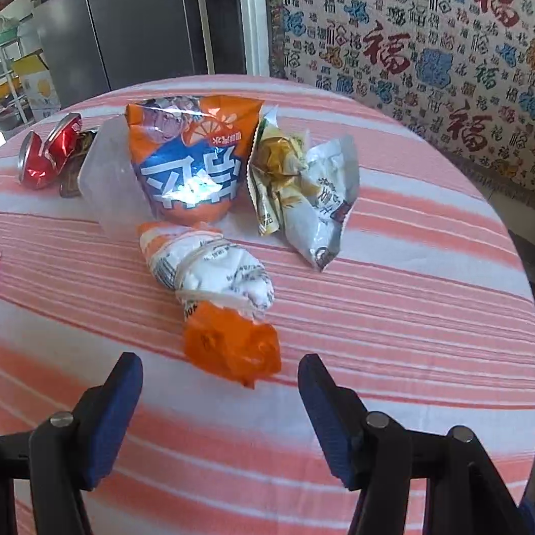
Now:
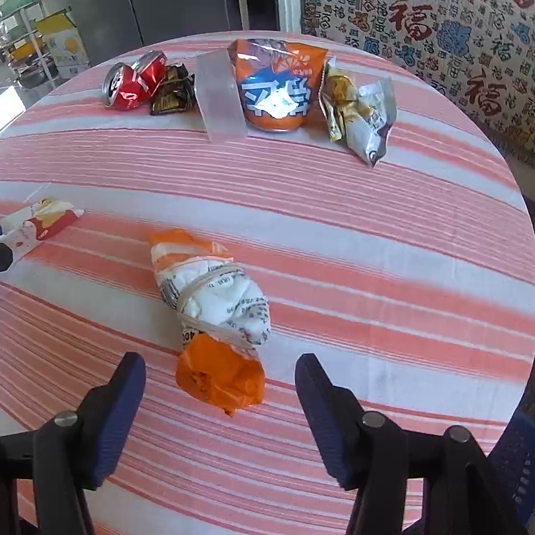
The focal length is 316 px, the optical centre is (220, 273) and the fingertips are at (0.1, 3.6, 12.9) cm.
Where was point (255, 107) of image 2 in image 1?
[163, 197]
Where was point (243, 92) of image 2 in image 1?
[144, 179]
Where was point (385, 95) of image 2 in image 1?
[344, 158]
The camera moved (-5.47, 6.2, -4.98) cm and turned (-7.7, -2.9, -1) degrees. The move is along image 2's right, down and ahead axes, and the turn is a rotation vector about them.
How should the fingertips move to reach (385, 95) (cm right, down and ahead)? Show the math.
Match in image 1: (344, 158)
Lens distortion: too large to triangulate
Depth by eye ~ 20.9 cm
Right of the camera ~ 14.0 cm
Down from the camera ~ -15.2 cm
Offset = (right, down, depth) - fingertips = (14.0, -15.2, 20.9) - (0.1, 3.6, 12.9) = (13.9, -18.8, 8.0) cm
Between the fingers? no
